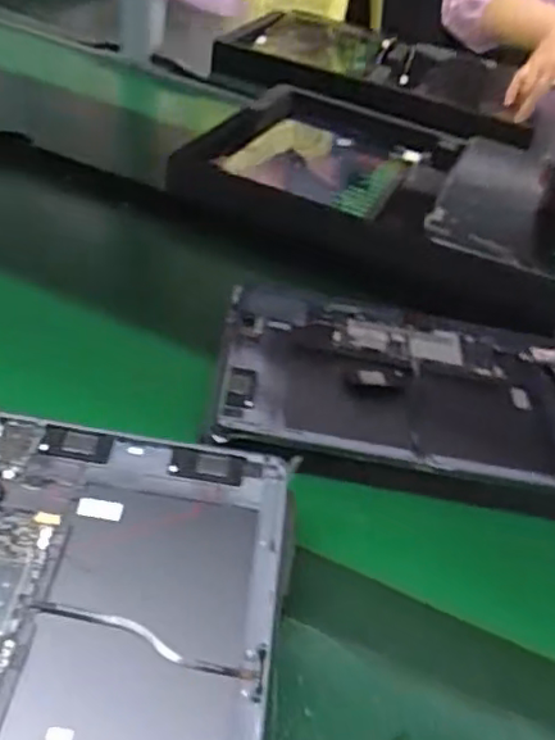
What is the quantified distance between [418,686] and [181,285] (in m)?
0.50

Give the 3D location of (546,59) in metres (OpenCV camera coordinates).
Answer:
(0.326, -0.367, 0.955)

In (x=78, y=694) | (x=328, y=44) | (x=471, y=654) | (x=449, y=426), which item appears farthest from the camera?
(x=328, y=44)

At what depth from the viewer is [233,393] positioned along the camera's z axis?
1.494ft

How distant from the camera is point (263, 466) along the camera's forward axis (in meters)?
0.39

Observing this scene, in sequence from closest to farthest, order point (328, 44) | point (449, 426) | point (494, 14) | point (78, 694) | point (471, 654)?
point (78, 694) < point (471, 654) < point (449, 426) < point (494, 14) < point (328, 44)

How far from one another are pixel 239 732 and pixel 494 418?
28.7cm

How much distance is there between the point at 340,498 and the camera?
44.5cm

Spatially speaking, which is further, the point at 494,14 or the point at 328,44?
the point at 328,44

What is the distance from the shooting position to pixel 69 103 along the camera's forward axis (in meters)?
0.92

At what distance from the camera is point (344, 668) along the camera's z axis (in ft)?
1.10

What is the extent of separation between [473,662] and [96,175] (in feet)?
1.83

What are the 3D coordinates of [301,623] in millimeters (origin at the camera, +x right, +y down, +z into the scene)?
(12, 128, 349)

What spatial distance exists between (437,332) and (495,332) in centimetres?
4.7

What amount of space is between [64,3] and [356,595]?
1.08 m

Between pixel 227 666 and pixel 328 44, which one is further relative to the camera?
pixel 328 44

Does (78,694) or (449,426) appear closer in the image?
(78,694)

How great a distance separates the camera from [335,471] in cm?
44.5

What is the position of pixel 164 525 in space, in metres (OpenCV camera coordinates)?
(-0.057, 0.079, 0.353)

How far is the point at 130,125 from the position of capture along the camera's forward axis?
0.88m

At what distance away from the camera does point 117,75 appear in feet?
3.24

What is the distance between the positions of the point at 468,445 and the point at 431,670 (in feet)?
0.52

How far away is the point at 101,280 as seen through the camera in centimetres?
76.5
